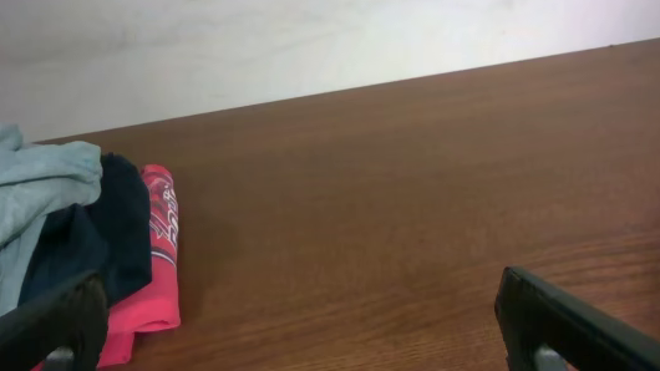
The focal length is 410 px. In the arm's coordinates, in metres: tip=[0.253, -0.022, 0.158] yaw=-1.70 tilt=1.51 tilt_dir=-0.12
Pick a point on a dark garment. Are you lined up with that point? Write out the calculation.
Dark garment: pixel (95, 235)
Spot straight below the gripper: below the image
Error right in the image ≈ -0.150 m
Error up in the image ≈ 0.136 m
Image right, in the arm's axes = (cos(yaw), sin(yaw)) = (cos(-1.70), sin(-1.70)) = (-0.129, -0.992)
Image up, in the arm's axes = (-sin(yaw), cos(yaw)) = (0.992, -0.129)
Move = error right × image right + error up × image up = -0.150 × (-0.129, -0.992) + 0.136 × (0.992, -0.129) = (0.154, 0.131) m
Goal = tip + move = (0.253, -0.022) + (0.154, 0.131) = (0.407, 0.109) m
Length of the move = √(0.154² + 0.131²) = 0.202 m
Lined up (within 0.02 m)? 0.202 ≥ 0.02, so no
